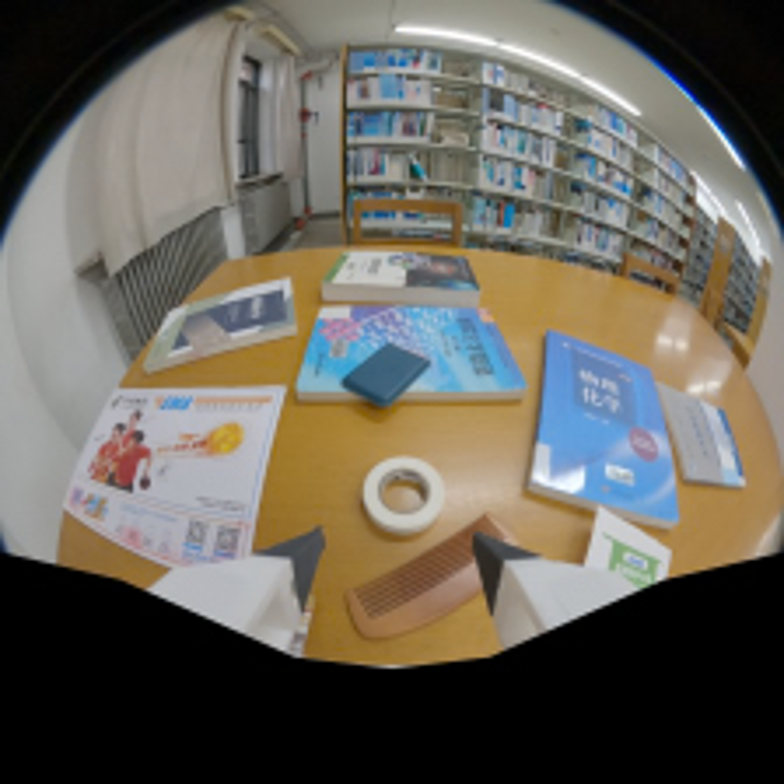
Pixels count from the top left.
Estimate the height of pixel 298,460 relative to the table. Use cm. around 0 centimeters
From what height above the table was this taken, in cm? around 24 centimeters
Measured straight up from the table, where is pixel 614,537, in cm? around 2 centimeters
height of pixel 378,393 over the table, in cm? around 2 centimeters
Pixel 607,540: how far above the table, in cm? around 2 centimeters
